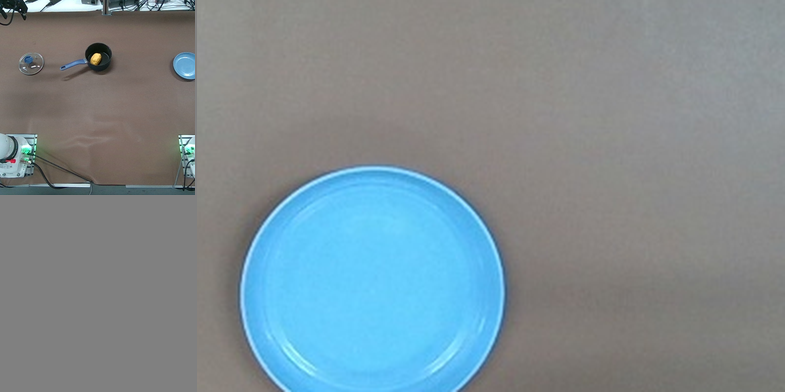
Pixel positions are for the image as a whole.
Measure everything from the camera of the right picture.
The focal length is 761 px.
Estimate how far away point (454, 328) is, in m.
0.594
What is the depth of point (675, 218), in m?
0.598
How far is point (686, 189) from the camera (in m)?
0.594
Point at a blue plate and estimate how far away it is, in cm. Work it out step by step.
Location: (376, 292)
Edge pixels: (240, 294), (505, 294)
Apparent size = 505 - 240 = 265 px
Physical size ~ 20.0 cm
Distance = focal length * physical size / apparent size = 761 * 20.0 / 265 = 57.4 cm
